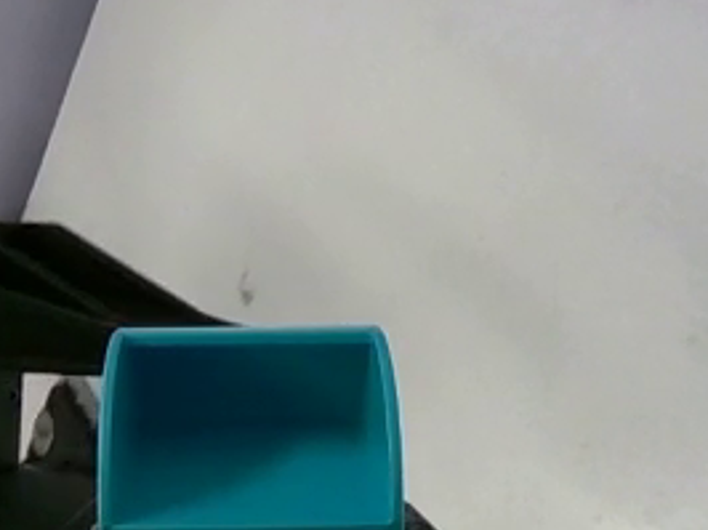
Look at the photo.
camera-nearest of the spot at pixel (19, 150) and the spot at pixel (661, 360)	the spot at pixel (661, 360)
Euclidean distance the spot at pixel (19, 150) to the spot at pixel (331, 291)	394 millimetres
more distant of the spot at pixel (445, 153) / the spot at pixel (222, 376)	the spot at pixel (445, 153)
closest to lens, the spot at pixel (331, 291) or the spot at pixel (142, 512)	the spot at pixel (142, 512)
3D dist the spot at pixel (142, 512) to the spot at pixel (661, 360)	271 millimetres
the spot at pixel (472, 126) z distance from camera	434 millimetres
